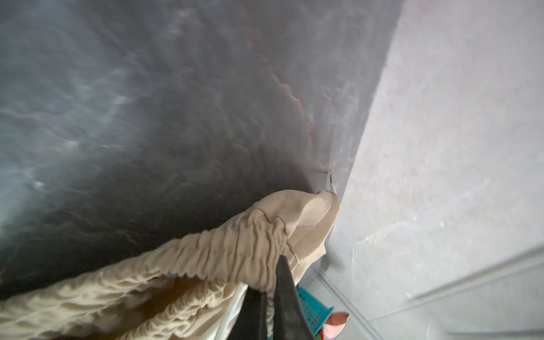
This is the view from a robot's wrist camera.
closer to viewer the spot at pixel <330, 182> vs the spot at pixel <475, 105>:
spot at pixel <475, 105>
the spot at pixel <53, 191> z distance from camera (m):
0.071
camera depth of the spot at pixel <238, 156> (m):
0.126
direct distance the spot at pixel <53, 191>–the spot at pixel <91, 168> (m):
0.013
